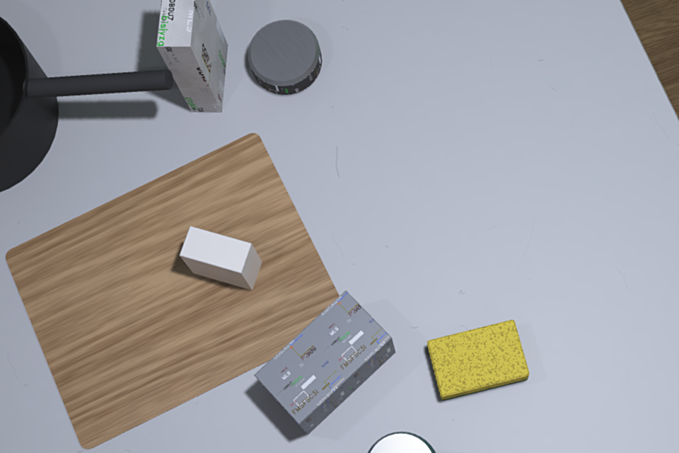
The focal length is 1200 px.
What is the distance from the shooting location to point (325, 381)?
123.8 centimetres

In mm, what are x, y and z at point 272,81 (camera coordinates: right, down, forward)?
(-78, -169, 1395)

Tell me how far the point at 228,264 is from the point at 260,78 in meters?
0.24

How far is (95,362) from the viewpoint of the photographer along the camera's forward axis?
4.419 feet

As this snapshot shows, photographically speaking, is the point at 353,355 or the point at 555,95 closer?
the point at 353,355

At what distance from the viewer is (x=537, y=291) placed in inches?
52.17

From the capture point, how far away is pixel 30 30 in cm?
148.4

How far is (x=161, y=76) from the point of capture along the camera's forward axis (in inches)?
50.67

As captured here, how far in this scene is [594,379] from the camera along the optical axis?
4.233 feet

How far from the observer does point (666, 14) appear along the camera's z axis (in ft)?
7.11

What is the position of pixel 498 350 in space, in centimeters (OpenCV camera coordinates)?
(16.9, 13.2, 128.0)

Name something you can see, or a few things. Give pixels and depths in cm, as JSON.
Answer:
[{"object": "can", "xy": [285, 57], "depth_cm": 140.1}]

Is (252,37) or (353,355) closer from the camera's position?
(353,355)

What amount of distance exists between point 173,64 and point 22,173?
9.78 inches

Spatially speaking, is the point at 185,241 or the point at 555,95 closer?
the point at 185,241

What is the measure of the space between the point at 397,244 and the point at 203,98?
28.1cm

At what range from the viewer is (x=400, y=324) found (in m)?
1.33

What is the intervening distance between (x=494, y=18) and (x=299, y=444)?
550mm
